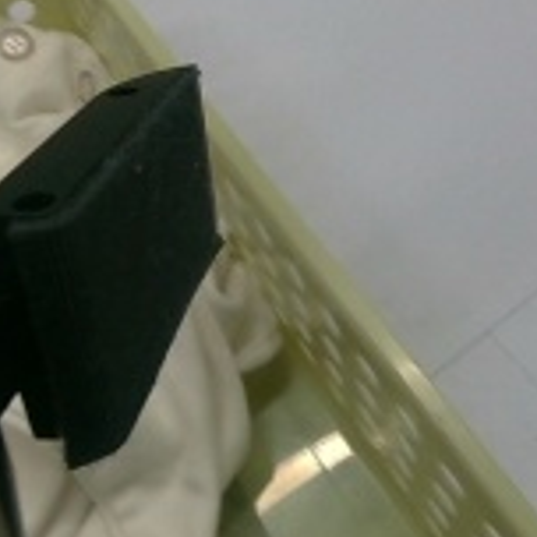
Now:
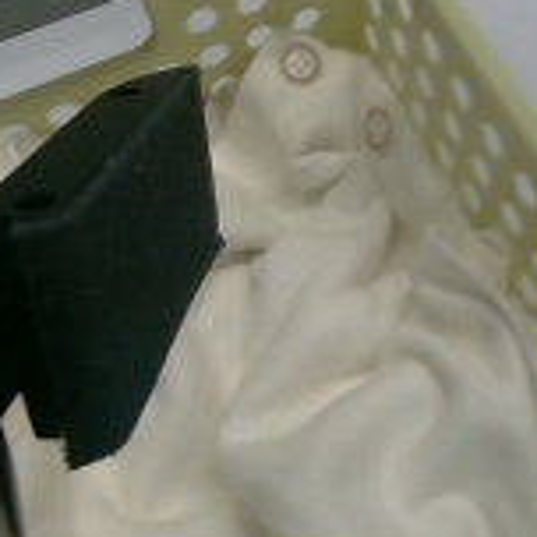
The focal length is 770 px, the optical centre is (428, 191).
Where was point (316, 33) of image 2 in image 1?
[34, 21]
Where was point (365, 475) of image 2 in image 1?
hidden
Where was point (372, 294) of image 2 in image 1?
hidden
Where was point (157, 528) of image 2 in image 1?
out of view
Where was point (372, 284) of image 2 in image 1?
hidden
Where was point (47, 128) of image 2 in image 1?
out of view
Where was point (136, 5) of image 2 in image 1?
out of view
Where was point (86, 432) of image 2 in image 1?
on the gripper
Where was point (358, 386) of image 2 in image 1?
hidden
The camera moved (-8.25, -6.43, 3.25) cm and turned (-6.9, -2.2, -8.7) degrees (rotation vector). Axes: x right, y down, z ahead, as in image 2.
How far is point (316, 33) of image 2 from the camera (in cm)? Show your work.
Same point in image 1: (34, 21)
Lens distortion: small
Corrected for the turn = (34, 21) rotated by (6.9, 2.2, 8.7) degrees = (94, -133)
Shift in x = 94 - 316 = -222 px
Pixels from centre = 94 - 428 = -334 px
Depth = (focal length * move right - pixels from centre * move ahead) / shift = (770 * (-8.25) - (-334) * 3.25) / (-222) = (-6352.5 - (-1085.5)) / (-222) = -5267 / (-222) = 23.7 cm
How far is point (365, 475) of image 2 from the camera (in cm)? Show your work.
Same point in image 1: hidden, so can't triangulate
Estimated depth ~ 16.9 cm
